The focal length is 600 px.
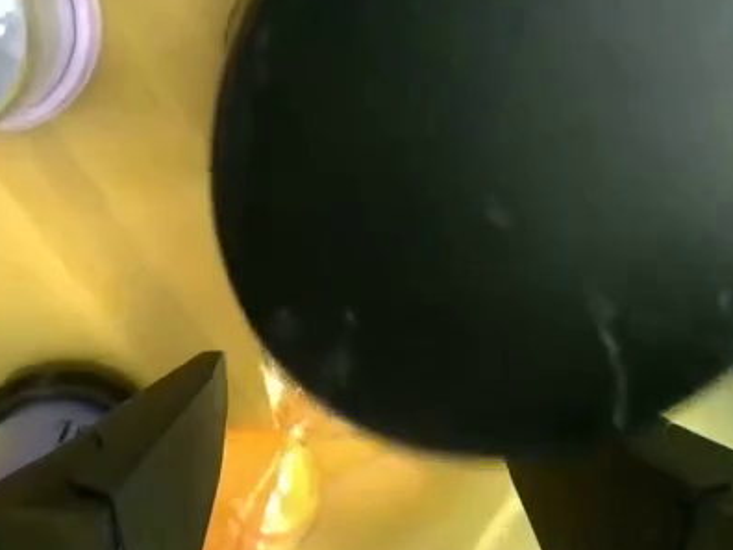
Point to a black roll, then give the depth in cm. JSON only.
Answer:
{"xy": [522, 176], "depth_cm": 4.6}

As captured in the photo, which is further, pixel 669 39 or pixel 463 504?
pixel 463 504

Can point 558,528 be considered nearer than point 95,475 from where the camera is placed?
No

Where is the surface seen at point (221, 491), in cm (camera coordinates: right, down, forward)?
(-4.0, 5.9, 16.0)

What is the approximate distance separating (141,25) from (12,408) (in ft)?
0.301

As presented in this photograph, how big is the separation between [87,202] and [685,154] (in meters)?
0.119

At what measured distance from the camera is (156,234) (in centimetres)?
13.4

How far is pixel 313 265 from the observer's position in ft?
0.156

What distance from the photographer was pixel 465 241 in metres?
0.048

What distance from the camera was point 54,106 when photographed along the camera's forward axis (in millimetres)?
110

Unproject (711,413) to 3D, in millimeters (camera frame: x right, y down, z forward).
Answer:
(79, 32, 145)

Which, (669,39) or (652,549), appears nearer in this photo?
(669,39)

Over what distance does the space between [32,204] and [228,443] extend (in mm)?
78

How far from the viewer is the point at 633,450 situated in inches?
2.77

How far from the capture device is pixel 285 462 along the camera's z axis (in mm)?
164

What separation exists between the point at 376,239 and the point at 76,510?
1.42 inches

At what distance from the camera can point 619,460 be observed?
0.072 meters

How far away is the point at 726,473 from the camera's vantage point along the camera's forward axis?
2.60 inches
